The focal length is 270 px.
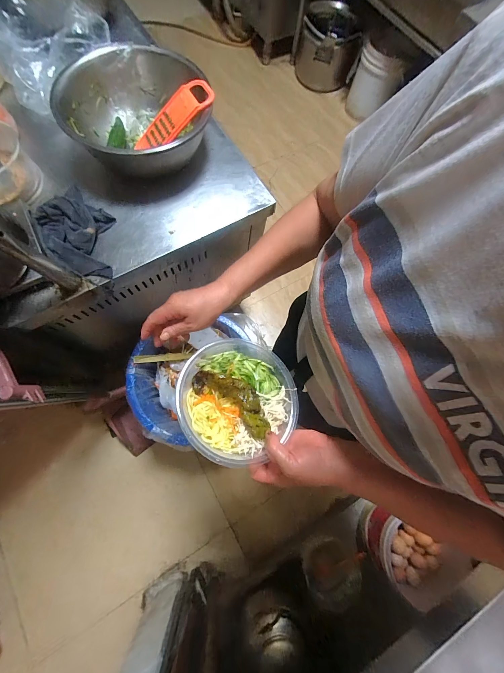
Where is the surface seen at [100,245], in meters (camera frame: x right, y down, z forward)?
(-0.343, -0.208, 0.573)

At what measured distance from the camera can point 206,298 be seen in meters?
0.364

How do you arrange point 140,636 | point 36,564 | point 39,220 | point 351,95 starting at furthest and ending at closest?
point 351,95 > point 36,564 > point 140,636 > point 39,220

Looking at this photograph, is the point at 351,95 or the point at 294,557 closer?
the point at 294,557

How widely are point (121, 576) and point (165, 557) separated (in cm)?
17.3

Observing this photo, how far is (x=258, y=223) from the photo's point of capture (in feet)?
2.292

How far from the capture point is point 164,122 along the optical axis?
1.921ft

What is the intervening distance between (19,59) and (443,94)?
101.3 cm

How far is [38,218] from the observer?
555 millimetres

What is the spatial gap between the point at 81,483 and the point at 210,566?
64.8 centimetres

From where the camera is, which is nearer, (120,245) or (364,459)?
(364,459)

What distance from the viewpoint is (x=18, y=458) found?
3.584 ft

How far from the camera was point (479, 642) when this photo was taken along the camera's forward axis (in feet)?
1.600

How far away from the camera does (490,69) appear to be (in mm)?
162

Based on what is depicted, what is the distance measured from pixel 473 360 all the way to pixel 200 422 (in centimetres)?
30.6

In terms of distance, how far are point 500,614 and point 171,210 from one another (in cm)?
99.0

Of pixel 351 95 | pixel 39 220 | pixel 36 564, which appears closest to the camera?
pixel 39 220

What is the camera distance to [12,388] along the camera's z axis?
1.659 feet

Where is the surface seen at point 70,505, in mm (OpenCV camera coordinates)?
(-774, 703, 1143)

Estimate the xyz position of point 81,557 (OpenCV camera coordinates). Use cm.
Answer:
(-68.2, 86.7, 108.9)

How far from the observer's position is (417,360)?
9.20 inches

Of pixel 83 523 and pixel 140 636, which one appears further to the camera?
pixel 83 523

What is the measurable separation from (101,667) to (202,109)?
2.265m
